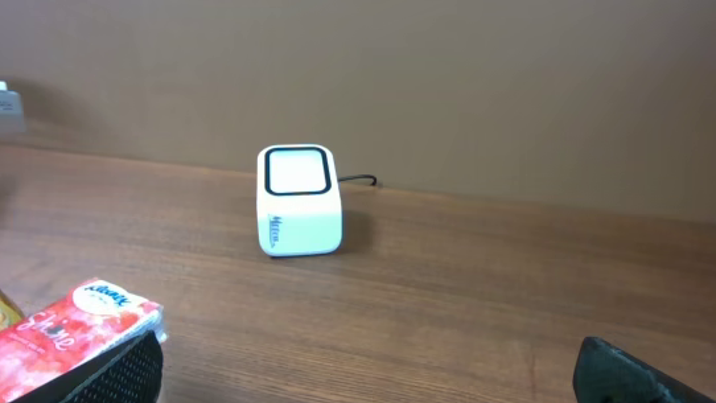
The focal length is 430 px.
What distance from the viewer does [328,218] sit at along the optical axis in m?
0.46

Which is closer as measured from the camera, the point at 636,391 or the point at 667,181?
the point at 636,391

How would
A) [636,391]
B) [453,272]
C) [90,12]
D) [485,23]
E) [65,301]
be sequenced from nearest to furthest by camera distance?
[636,391], [65,301], [453,272], [485,23], [90,12]

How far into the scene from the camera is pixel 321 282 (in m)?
0.43

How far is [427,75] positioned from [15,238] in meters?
0.53

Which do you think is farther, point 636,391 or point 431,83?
point 431,83

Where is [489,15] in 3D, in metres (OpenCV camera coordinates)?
(0.159, -0.225, 0.511)

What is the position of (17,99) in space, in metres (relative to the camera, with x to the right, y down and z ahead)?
(-0.211, -0.063, 0.268)

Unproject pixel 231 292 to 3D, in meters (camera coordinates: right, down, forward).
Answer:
(-0.120, 0.087, 0.411)

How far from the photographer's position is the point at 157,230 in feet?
1.68

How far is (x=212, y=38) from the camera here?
23.77 inches

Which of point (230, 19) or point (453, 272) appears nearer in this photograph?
point (453, 272)

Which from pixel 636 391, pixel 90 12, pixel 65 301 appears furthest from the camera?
pixel 90 12

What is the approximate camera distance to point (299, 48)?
58.3cm

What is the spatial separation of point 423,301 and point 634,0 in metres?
0.41

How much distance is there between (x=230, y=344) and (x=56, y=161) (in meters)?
0.55

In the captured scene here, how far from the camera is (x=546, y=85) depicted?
1.741 feet

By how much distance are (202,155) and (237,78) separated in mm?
145

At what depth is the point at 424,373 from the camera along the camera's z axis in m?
0.33

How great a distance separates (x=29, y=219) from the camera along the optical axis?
1.737ft

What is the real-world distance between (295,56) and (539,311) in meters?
0.44

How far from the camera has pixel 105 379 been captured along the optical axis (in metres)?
0.08

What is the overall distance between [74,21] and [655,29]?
78.2 cm
